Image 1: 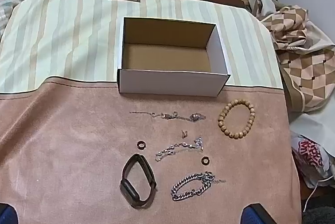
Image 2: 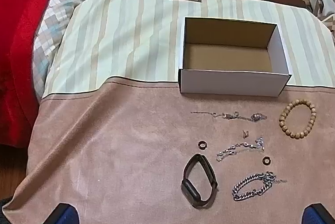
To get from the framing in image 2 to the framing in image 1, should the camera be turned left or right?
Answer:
Right
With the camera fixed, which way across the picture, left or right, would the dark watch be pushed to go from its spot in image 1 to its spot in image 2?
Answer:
Right
